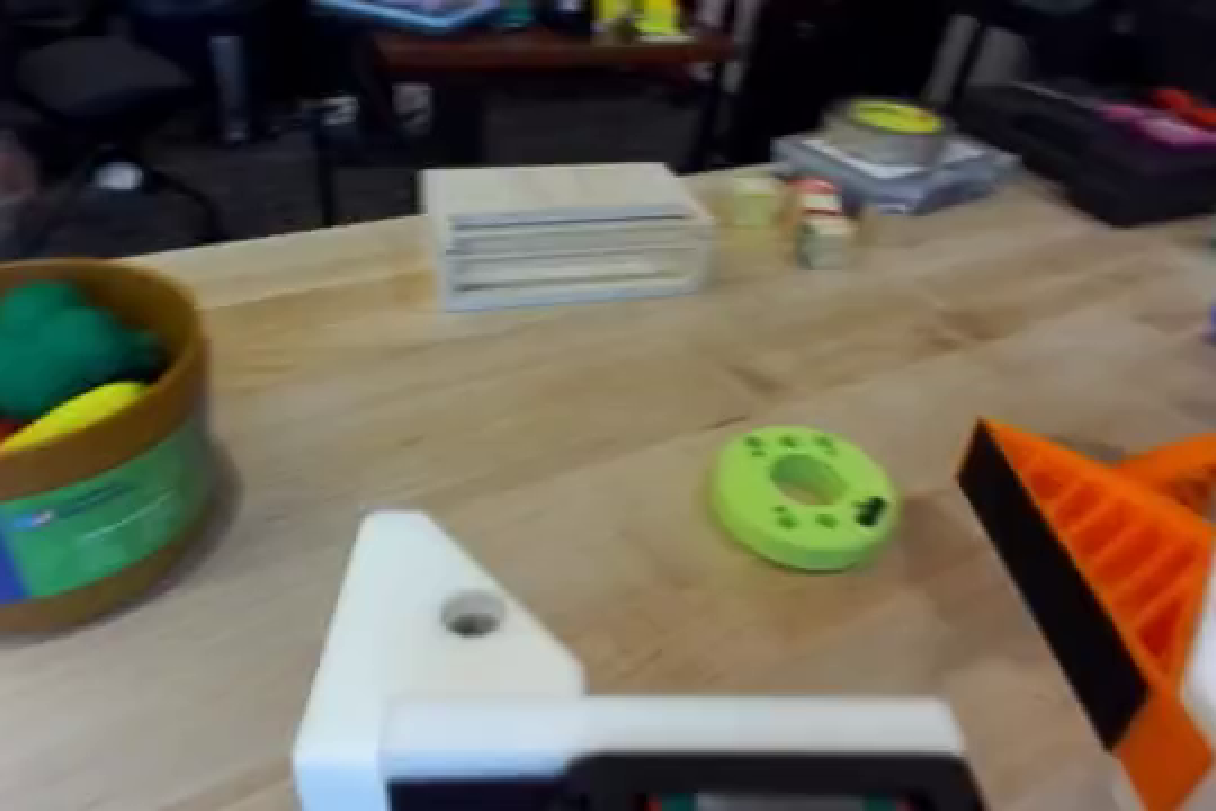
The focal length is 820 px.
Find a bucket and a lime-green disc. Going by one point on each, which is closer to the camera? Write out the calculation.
Bucket: pixel (28, 537), depth: about 28.6 cm
Lime-green disc: pixel (802, 492), depth: about 42.5 cm
Comparison: 28.6 < 42.5
Answer: bucket
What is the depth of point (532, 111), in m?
3.373
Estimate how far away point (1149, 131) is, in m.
0.731
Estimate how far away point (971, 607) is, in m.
0.373
